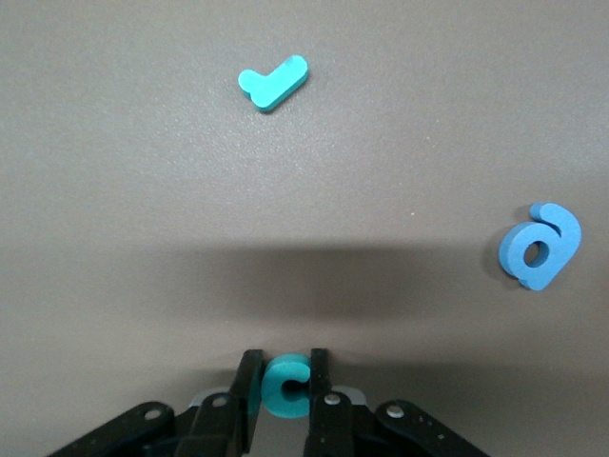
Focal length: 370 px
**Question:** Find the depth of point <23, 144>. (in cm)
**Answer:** Roughly 14.8 centimeters

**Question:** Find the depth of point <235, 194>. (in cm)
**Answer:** Roughly 15.1 centimeters

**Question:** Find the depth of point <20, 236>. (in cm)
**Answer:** Roughly 15.1 centimeters

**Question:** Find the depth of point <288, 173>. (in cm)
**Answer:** Roughly 15.0 centimeters

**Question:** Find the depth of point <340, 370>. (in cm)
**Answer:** Roughly 15.8 centimeters

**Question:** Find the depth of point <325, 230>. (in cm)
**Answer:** Roughly 15.2 centimeters

